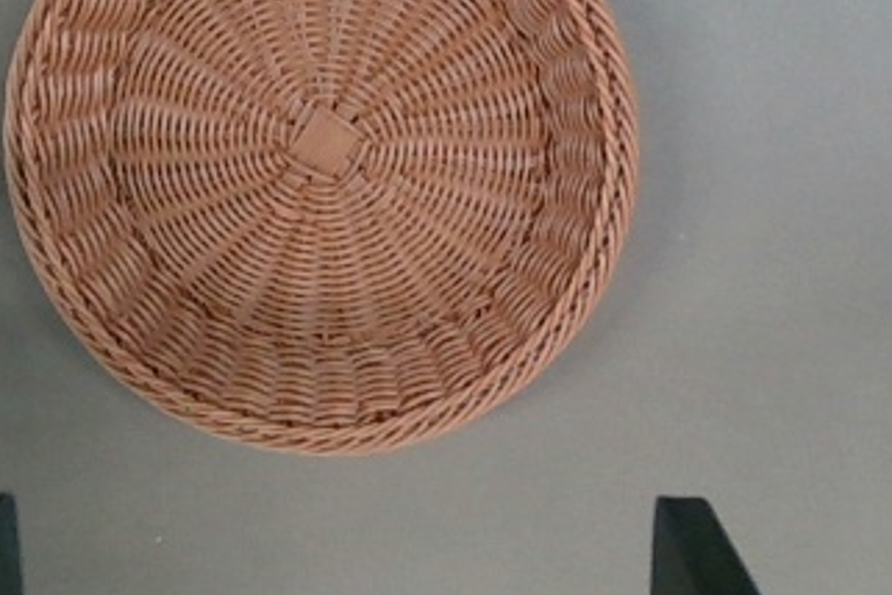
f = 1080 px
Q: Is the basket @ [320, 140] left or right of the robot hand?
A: left
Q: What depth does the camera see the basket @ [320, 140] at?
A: 0.54 meters
